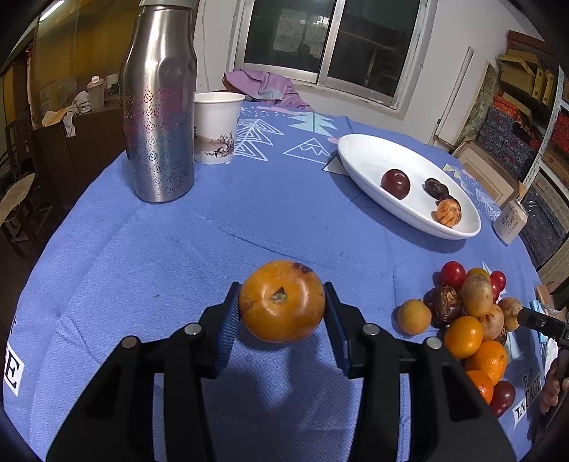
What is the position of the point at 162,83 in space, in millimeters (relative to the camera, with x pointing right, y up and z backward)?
(-90, 115, -119)

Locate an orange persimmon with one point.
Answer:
[282, 305]

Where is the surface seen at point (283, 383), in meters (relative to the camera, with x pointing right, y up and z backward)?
(0.002, -0.090, -0.109)

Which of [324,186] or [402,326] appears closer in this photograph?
[402,326]

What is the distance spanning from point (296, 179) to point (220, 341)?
0.721 ft

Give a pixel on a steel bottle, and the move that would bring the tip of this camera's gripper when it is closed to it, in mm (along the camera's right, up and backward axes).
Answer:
[160,103], offset (-95, 138, 0)

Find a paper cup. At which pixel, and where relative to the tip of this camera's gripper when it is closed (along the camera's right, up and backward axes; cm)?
(217,126), offset (-7.2, 15.6, -8.8)

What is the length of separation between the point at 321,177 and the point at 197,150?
160 mm

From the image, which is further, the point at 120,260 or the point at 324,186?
the point at 324,186

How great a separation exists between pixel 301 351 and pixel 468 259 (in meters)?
0.27

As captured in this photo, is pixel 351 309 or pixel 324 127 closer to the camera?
pixel 351 309

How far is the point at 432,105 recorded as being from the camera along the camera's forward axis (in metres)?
1.03

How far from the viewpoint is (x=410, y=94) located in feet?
3.42

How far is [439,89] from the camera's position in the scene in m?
0.93

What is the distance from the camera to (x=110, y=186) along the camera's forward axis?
0.19m

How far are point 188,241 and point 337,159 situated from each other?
25.4 cm

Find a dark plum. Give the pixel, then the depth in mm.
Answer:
(395,183), 227 mm

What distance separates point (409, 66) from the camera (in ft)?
3.12

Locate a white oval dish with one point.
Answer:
(359, 167)

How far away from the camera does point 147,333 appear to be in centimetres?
11.1

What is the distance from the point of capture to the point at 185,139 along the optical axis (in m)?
0.17

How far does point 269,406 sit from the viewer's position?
9.8 cm
